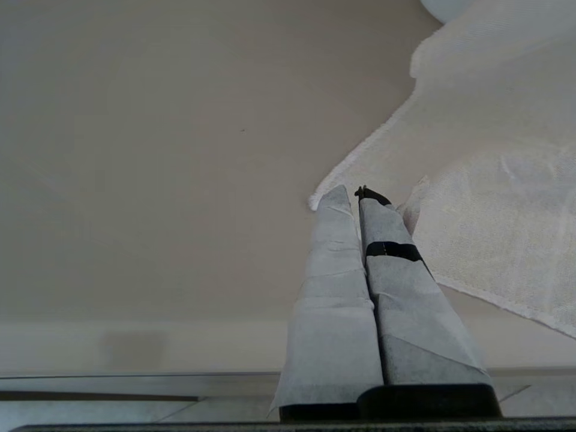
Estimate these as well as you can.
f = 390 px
1. Tell me the distance between the camera and the spot at pixel column 70, row 176. I need it in cm.
About 21.4 centimetres
2. Tell me the distance between the camera and the spot at pixel column 111, row 323. I need it in cm.
About 19.1 centimetres
3. Tell me the distance between the camera and the spot at pixel column 291, row 156. I need it in cm.
About 19.4 centimetres
4. Tell me the distance between the camera and the spot at pixel column 446, row 61. I need it in cm.
About 15.7 centimetres
5. Tell me the distance between the camera and the spot at pixel column 513, row 164. I need it in cm.
About 16.3 centimetres
